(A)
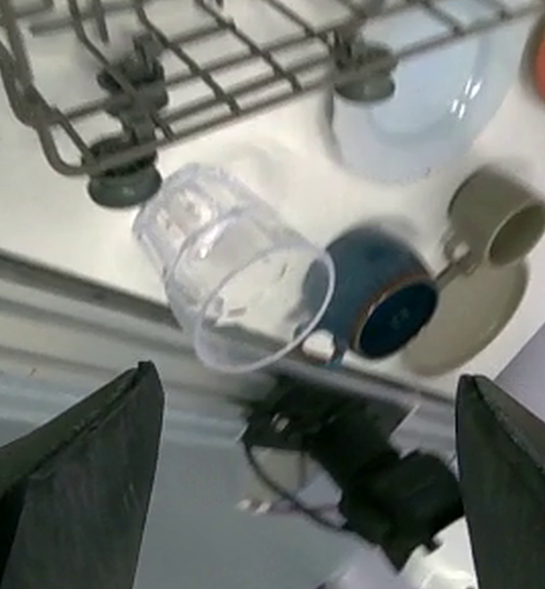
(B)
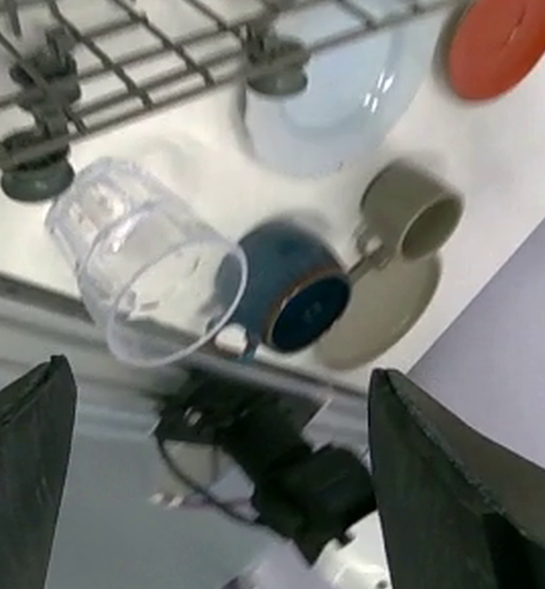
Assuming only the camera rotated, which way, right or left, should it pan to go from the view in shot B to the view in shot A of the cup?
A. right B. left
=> B
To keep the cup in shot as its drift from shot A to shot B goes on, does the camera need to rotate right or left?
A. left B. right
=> A
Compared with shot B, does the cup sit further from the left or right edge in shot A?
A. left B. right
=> A
